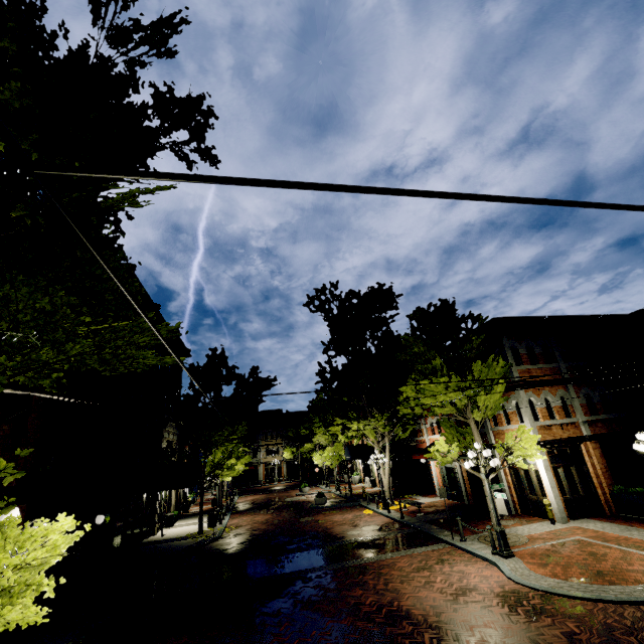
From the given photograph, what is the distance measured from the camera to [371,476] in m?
34.9

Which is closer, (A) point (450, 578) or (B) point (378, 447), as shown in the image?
(A) point (450, 578)

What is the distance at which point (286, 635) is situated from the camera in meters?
8.01

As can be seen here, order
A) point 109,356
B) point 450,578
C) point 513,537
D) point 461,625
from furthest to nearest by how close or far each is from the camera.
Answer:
point 513,537, point 450,578, point 461,625, point 109,356

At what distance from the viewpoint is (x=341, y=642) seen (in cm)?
748

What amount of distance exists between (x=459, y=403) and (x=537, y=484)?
621 centimetres

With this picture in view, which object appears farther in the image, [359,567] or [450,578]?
[359,567]

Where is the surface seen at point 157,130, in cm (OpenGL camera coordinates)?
(-235, 274, -460)

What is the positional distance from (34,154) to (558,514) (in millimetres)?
20099

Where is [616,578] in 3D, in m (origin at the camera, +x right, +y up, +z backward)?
(8.25, -7.18, -9.02)

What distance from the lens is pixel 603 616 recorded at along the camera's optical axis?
7.41 m

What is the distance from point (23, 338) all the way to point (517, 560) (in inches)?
563

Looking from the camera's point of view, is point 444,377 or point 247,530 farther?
point 247,530

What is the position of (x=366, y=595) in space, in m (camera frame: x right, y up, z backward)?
(1.35, -8.21, -9.68)

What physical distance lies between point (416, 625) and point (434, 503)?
15.6 metres

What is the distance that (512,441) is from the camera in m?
13.6

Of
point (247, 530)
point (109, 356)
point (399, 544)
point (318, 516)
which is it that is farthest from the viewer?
point (318, 516)

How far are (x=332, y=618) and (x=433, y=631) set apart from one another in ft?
8.64

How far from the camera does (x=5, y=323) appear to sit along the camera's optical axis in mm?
3314

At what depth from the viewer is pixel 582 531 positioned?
1284 centimetres

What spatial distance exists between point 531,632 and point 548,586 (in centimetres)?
251

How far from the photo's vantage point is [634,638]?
655 cm

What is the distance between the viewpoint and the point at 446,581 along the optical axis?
10.0 metres
